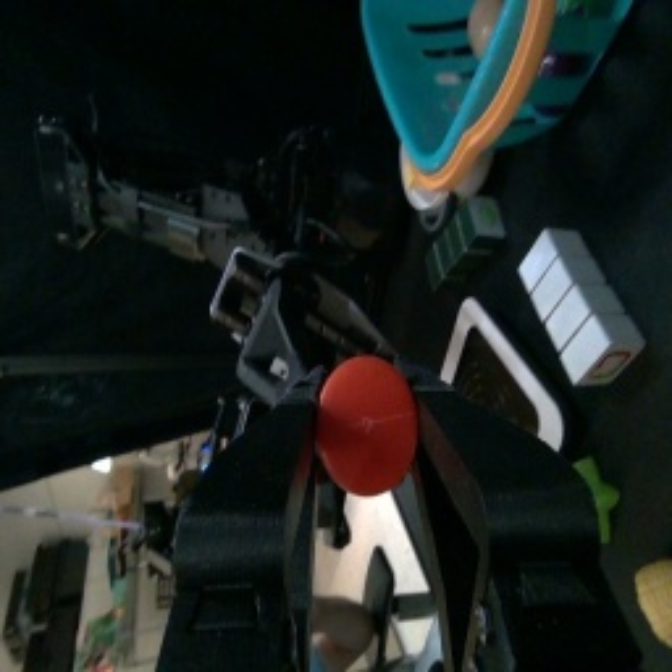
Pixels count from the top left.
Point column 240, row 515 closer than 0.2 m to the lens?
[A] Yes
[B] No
A
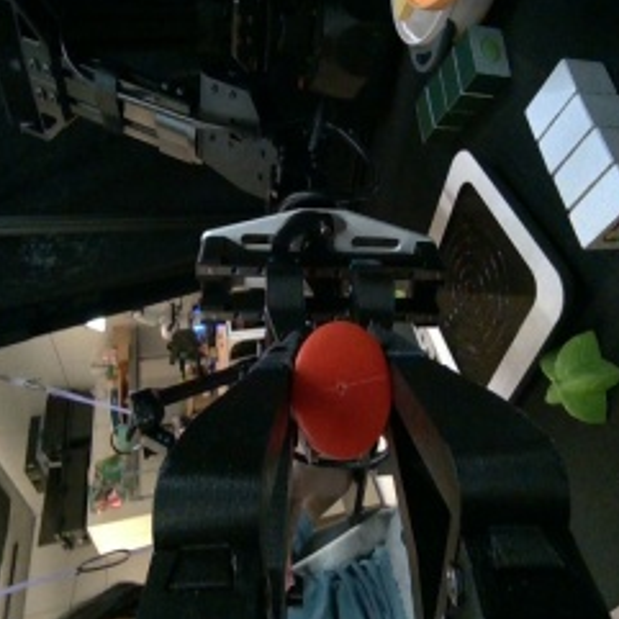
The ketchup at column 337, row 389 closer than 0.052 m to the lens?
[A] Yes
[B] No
B
